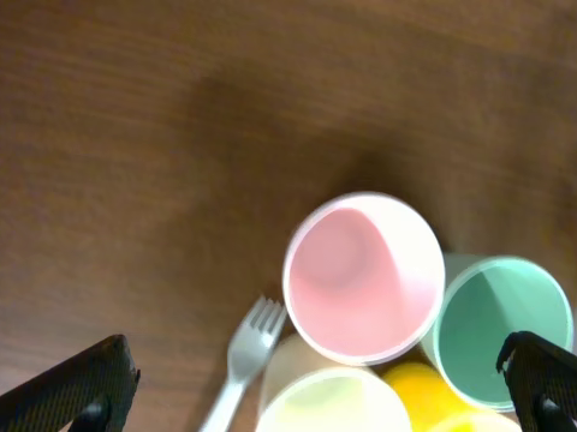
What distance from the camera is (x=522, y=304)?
0.671 feet

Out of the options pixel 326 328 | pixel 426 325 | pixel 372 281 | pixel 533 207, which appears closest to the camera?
pixel 426 325

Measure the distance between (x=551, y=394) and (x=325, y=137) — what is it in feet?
0.667

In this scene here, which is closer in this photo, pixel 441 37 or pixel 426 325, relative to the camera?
pixel 426 325

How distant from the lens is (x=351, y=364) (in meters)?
0.186

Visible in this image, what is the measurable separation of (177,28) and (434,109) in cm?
17.3

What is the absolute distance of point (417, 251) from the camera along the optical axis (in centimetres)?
19.3

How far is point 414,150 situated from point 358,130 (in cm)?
4.1

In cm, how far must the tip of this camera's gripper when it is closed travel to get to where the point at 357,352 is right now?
9.6

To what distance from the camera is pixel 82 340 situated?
252mm

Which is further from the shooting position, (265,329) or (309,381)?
(265,329)

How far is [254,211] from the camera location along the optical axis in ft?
0.834

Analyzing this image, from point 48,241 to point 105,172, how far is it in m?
0.053

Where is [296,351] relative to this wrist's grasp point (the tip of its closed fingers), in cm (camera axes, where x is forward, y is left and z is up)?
(13.0, 0.3, -4.4)

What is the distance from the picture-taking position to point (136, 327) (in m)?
0.253

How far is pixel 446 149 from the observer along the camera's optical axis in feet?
0.855

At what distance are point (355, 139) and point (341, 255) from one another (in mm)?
77

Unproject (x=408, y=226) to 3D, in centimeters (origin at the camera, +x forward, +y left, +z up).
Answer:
(19.1, -6.0, -0.5)

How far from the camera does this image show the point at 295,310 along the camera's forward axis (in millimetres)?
184

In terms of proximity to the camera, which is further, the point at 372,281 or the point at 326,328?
the point at 372,281

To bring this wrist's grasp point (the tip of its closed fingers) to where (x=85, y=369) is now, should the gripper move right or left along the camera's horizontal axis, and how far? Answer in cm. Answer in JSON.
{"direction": "left", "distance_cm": 4.8}

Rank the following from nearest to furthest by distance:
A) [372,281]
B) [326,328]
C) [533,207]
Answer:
[326,328]
[372,281]
[533,207]

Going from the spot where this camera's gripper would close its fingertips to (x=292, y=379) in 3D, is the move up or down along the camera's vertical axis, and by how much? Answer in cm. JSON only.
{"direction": "down", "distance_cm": 4.6}

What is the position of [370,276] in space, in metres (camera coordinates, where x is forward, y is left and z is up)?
(0.245, -0.053, -0.039)

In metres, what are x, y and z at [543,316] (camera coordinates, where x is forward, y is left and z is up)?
(0.194, -0.136, -0.053)

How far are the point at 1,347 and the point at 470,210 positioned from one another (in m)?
0.311

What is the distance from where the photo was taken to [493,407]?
184mm
